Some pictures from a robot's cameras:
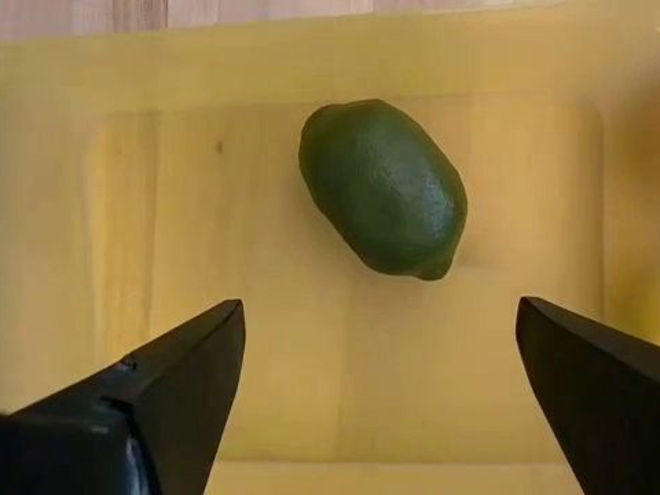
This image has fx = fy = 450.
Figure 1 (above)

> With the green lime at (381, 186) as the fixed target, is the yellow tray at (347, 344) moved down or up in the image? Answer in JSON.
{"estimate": "up"}
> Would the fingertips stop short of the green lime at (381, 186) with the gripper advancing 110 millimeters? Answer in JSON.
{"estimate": false}
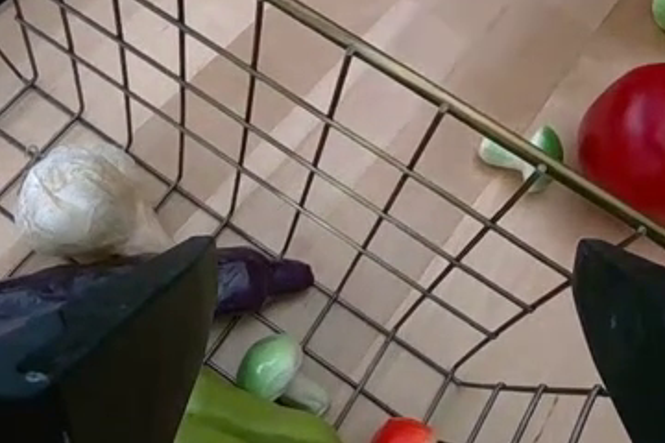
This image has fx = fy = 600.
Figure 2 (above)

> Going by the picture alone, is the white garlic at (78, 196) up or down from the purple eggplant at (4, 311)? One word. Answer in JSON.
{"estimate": "up"}
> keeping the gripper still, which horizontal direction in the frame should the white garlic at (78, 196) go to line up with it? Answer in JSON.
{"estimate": "right"}
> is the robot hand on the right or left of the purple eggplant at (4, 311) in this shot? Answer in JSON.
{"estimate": "right"}
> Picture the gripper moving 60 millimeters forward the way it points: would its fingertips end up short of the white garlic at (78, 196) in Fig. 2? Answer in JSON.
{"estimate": true}
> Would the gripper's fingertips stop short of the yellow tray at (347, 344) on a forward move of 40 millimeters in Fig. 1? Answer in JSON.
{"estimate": true}
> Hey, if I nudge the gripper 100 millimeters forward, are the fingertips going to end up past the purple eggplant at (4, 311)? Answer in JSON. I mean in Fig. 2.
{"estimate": true}
